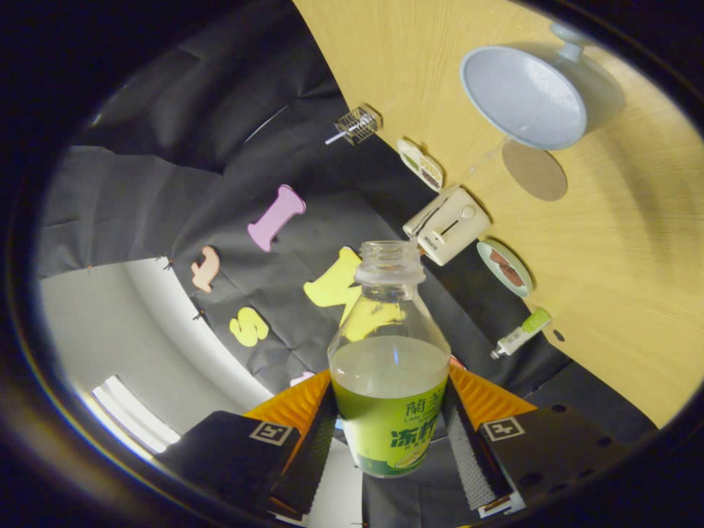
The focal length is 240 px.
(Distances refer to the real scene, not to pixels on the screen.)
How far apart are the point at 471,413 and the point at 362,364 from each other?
0.058 m

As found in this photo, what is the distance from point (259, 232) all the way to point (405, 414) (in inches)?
36.96

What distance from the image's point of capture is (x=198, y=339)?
49.88 inches

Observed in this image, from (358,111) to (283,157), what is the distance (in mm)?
451

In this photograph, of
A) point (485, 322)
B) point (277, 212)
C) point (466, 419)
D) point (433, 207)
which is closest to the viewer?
point (466, 419)

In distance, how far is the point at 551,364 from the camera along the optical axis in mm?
558

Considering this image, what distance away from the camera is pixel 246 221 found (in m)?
0.918

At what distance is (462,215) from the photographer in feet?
1.351

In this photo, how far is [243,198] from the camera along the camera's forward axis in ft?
2.971

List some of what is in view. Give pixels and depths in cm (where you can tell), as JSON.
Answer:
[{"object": "round coaster", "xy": [536, 172], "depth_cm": 21.3}, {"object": "cup", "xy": [523, 99]}, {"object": "uncapped bottle", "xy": [388, 366], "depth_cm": 9.5}]

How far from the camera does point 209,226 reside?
1.002m

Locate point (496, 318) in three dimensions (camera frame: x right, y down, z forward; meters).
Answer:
(0.472, 0.210, 0.655)

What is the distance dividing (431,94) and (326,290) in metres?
0.762

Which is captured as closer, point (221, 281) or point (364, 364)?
point (364, 364)

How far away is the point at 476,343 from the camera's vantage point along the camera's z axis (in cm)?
69.2

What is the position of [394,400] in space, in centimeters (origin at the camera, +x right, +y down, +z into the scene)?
(1.7, 7.2, 9.0)

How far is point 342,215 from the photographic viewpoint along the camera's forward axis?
2.550 feet

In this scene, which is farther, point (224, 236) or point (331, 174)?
point (224, 236)
